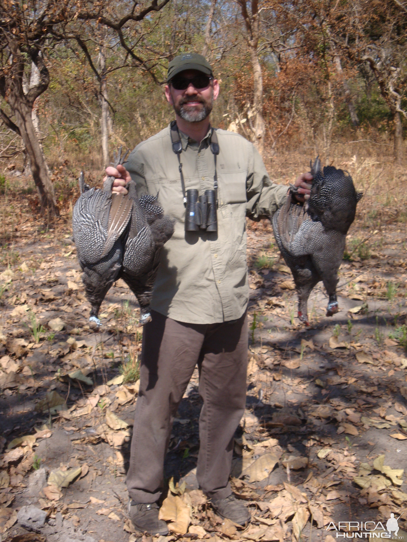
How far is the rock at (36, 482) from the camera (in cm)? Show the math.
Edges: (38, 469), (37, 497)
Actual size ≈ 17.1 cm
Size in pixels = √((38 - 37)² + (497 - 469)²) = 28 px
Focal length ≈ 440 px
Distance = focal length × actual size / size in pixels = 440 × 17.1 / 28 = 268.7 cm
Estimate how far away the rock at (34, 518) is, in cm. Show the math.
Edges: (18, 511), (44, 524)
Actual size ≈ 15.8 cm
Size in pixels = √((44 - 18)² + (524 - 511)²) = 29 px
Distance = focal length × actual size / size in pixels = 440 × 15.8 / 29 = 239.7 cm
